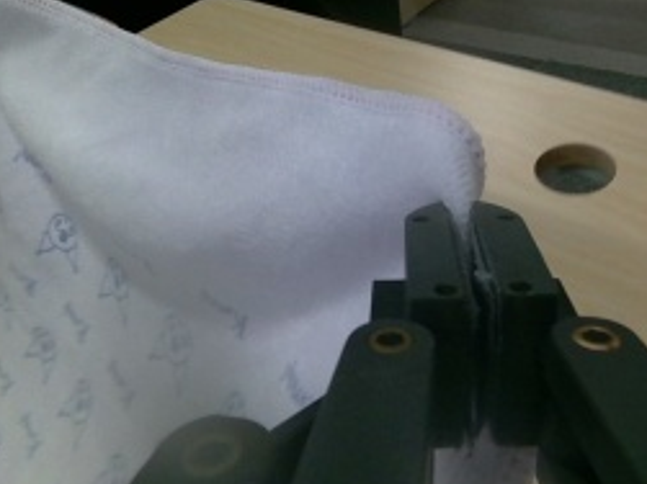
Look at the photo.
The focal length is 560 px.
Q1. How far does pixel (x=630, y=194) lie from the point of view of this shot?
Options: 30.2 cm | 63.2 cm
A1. 30.2 cm

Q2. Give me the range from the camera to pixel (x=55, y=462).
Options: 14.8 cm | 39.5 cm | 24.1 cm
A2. 24.1 cm

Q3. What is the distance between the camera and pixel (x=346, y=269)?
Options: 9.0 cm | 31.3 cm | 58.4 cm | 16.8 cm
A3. 16.8 cm

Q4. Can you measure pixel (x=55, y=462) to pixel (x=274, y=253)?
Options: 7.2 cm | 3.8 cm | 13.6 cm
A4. 13.6 cm

